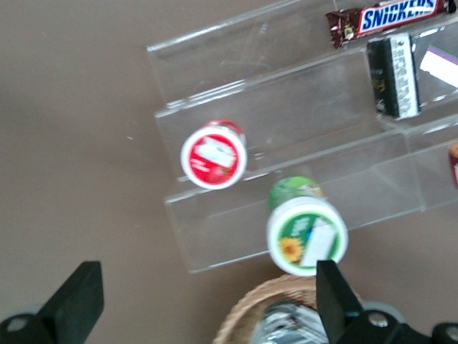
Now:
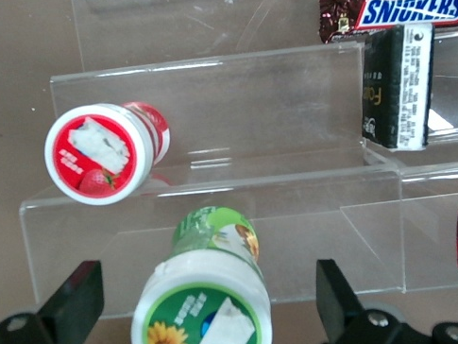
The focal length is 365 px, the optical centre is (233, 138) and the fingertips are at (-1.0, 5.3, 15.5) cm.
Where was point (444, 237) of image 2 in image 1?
[443, 169]
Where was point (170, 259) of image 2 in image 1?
[278, 207]
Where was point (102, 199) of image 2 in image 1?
[223, 184]
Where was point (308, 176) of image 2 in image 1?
[345, 146]
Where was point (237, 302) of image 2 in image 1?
[323, 219]
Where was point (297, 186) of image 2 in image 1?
[340, 154]
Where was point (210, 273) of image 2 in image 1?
[305, 206]
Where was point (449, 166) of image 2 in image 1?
[438, 122]
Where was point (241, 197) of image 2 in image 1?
[302, 170]
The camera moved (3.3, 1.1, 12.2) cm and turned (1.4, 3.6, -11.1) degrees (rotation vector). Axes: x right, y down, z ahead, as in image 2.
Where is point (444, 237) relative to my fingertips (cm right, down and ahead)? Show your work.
Match in image 1: (443, 169)
Lens distortion: small
Without the rotation = (443, 169) rotated by (-1.4, -3.6, 11.1) degrees = (404, 213)
Shift in x = 404 - 444 = -40 px
Pixels from centre = 404 - 233 = 171 px
Depth = (focal length * move right - pixels from centre * move ahead) / shift = (365 * 3.3 - 171 * 12.2) / (-40) = (1204.5 - 2086.2) / (-40) = -881.7 / (-40) = 22.0 cm
Right of the camera = (x - centre x) * depth / focal length = (444 - 233) * 22.0 / 365 = 12.7 cm
Down from the camera = (y - centre y) * depth / focal length = (237 - 138) * 22.0 / 365 = 6.0 cm
Offset = (right, down, depth) - fingertips = (12.7, 6.0, 22.0) - (-1.0, 5.3, 15.5) = (13.7, 0.7, 6.5) cm
Is that point where the fingertips would close? no
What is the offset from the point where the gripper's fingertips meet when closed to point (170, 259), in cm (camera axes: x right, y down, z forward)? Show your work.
Match in image 1: (278, 207)
Lens distortion: small
Without the rotation = (278, 207) rotated by (-1.4, -3.6, 11.1) degrees = (240, 221)
Shift in x = 240 - 170 = 70 px
Pixels from centre = 240 - 233 = 7 px
Depth = (focal length * move right - pixels from centre * move ahead) / shift = (365 * 3.3 - 7 * 12.2) / 70 = (1204.5 - 85.4) / 70 = 1119.1 / 70 = 16.0 cm
Right of the camera = (x - centre x) * depth / focal length = (170 - 233) * 16.0 / 365 = -2.8 cm
Down from the camera = (y - centre y) * depth / focal length = (259 - 138) * 16.0 / 365 = 5.3 cm
Offset = (right, down, depth) - fingertips = (-2.8, 5.3, 16.0) - (-1.0, 5.3, 15.5) = (-1.8, 0.0, 0.5) cm
Is that point where the fingertips would close? yes
